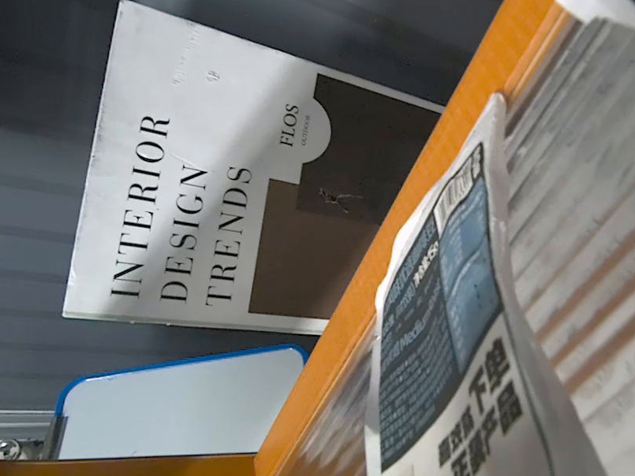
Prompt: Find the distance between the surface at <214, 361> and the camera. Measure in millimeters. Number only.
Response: 523

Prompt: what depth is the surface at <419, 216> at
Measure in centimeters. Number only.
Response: 17.4

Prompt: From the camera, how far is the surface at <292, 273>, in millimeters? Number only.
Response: 372

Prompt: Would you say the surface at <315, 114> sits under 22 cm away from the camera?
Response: No

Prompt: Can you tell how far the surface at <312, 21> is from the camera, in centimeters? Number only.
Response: 40.8

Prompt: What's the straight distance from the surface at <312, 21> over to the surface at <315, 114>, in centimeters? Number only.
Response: 8.2

